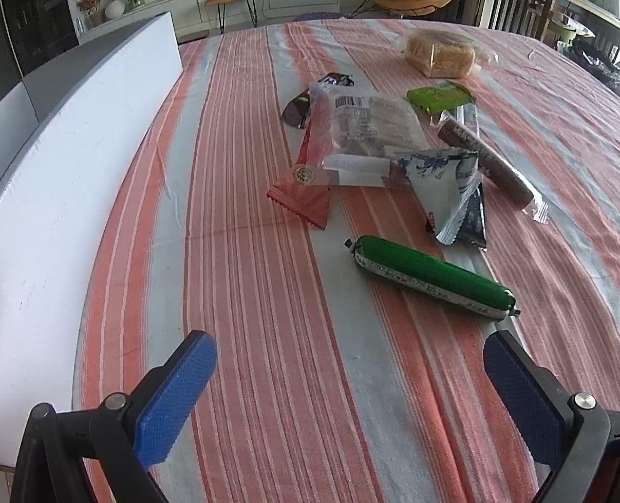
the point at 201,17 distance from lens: 77.8 inches.
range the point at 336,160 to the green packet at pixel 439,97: 6.4 inches.
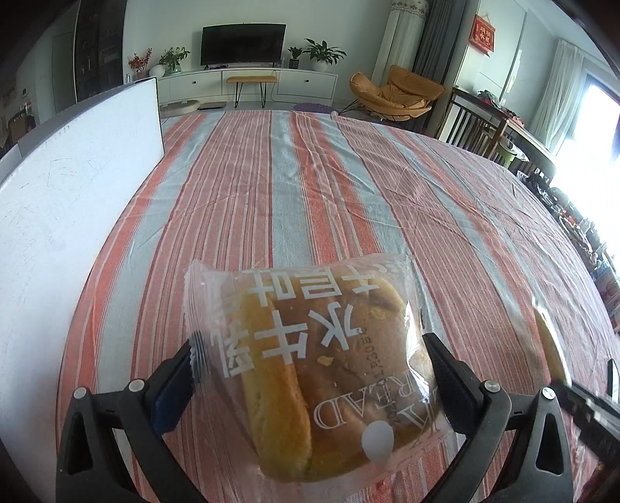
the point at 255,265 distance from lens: 5.8 inches.
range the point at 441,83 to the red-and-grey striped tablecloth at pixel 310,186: 99.3 inches.
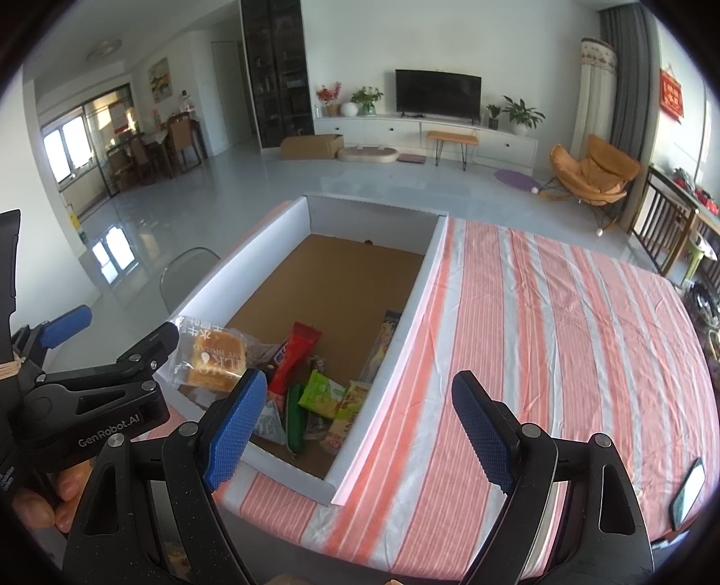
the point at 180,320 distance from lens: 12.3 inches.
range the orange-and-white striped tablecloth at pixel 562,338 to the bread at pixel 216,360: 20.1 inches.
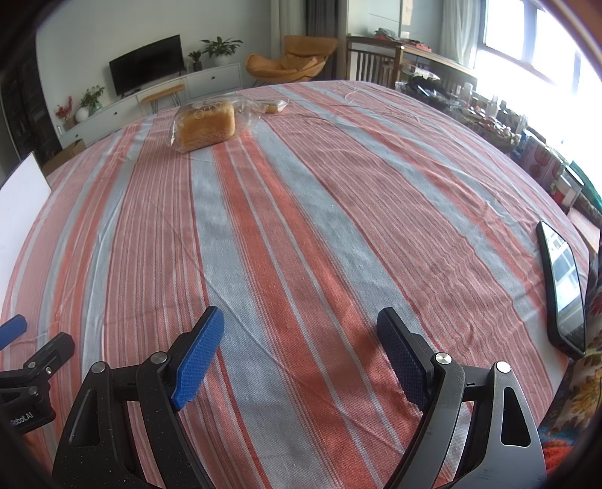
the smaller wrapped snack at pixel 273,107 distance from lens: 12.3 inches.
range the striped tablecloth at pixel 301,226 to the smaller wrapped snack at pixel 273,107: 10.1 inches.
